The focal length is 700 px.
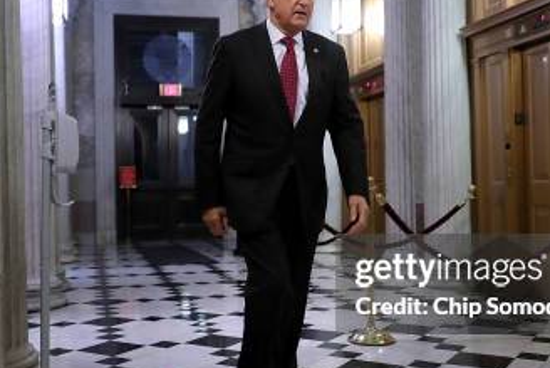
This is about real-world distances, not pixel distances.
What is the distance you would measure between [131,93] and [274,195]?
12109 millimetres

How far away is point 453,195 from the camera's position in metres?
7.19

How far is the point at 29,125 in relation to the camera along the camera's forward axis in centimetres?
586

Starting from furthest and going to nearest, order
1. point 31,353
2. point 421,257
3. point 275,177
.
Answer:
point 421,257, point 31,353, point 275,177

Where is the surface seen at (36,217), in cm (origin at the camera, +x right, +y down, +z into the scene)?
(-202, 28, 580)

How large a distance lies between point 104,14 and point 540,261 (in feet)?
34.6

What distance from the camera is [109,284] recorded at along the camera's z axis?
7837mm

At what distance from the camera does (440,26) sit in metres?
7.32

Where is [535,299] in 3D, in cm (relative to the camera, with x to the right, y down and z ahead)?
(231, 102, 631)

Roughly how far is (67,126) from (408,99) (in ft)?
18.1

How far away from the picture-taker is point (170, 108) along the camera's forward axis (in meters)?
14.6

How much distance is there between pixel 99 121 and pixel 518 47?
366 inches

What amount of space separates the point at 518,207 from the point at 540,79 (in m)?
1.21

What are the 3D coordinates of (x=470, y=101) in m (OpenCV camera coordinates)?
(2.05, -0.87, 7.39)

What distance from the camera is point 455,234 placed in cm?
697

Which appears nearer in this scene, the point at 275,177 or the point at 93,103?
the point at 275,177

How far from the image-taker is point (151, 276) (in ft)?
27.9

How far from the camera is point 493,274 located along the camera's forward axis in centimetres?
678

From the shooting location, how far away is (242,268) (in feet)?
30.4

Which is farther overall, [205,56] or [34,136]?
[205,56]

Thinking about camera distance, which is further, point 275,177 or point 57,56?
point 57,56

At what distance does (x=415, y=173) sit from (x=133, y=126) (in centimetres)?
782

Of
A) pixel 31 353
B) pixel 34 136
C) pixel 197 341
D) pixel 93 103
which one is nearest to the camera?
pixel 31 353
